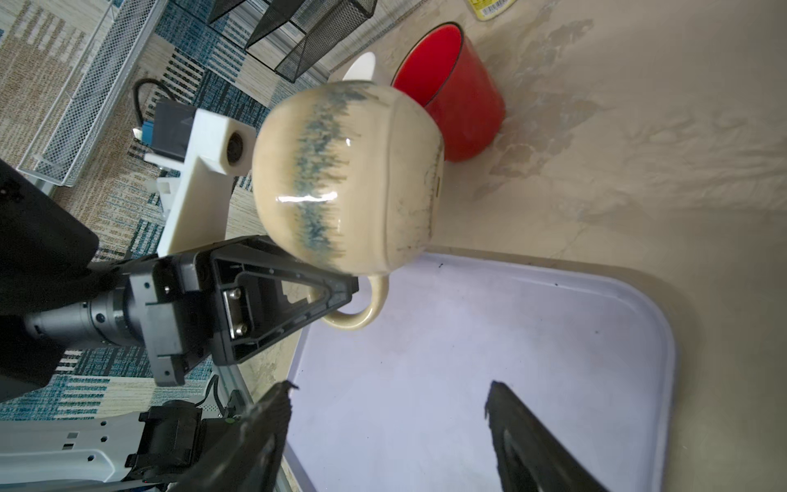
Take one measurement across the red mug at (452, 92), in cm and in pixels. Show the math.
Actual span ≈ 11.7 cm
Opposite edges: (416, 43), (490, 143)
Span in pixels = √((490 − 416)² + (143 − 43)²) = 124 px
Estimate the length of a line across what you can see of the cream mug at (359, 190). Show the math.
Actual span ≈ 9.0 cm
Opposite edges: (277, 243), (442, 138)
Span in pixels = √((442 − 277)² + (243 − 138)²) = 196 px
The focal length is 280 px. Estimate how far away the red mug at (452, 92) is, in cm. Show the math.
Depth = focal length × actual span ÷ span in pixels = 280 × 11.7 ÷ 124 = 26.4 cm
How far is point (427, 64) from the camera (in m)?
0.284
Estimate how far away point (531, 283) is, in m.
0.207
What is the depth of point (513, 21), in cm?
30.9
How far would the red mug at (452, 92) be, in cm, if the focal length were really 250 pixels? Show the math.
Depth = focal length × actual span ÷ span in pixels = 250 × 11.7 ÷ 124 = 23.6 cm
